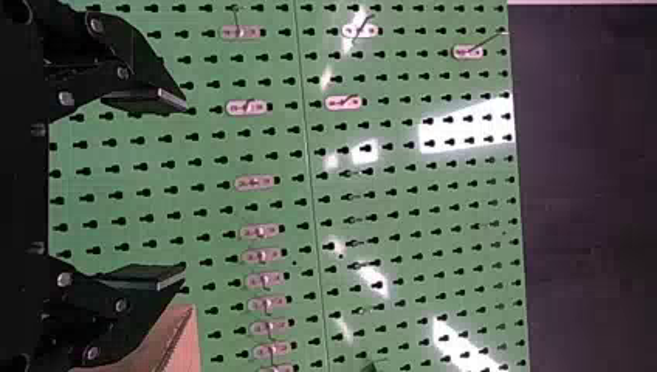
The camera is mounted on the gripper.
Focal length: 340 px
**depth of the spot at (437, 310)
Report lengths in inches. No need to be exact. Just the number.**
29

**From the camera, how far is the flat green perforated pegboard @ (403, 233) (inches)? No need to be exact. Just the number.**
29

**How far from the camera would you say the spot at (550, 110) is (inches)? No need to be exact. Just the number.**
65

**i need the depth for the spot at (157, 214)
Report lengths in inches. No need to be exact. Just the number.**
25

